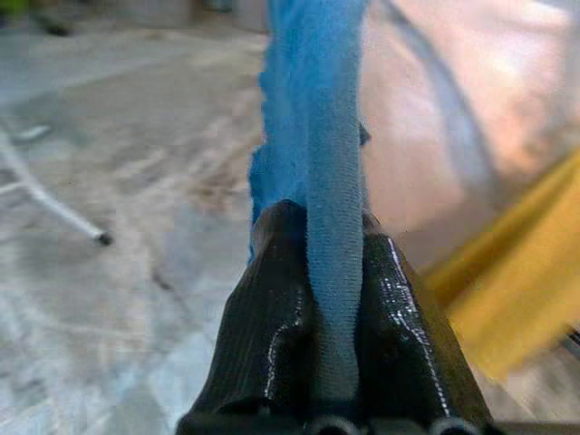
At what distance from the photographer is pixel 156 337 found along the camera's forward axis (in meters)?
0.811

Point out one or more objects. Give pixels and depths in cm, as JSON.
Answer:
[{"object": "blue garment", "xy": [313, 135], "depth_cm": 6.7}]

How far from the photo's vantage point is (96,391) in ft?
2.437

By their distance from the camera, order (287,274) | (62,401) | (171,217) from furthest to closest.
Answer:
(171,217) → (62,401) → (287,274)

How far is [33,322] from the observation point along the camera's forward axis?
0.824 meters

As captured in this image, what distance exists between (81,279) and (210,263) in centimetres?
30.7

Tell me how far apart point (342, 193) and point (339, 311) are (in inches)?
0.78

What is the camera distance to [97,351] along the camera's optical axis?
790mm

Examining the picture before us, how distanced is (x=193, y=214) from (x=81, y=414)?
51.0cm

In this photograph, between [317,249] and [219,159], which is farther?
[219,159]

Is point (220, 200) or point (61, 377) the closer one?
point (61, 377)

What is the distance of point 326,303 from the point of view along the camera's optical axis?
0.061m

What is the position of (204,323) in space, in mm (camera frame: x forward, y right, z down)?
(833, -191, 251)

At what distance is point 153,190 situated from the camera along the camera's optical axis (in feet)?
3.508

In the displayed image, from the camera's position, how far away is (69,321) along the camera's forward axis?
826mm

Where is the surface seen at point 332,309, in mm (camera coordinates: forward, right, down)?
(61, 7, 16)

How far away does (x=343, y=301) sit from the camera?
61 mm
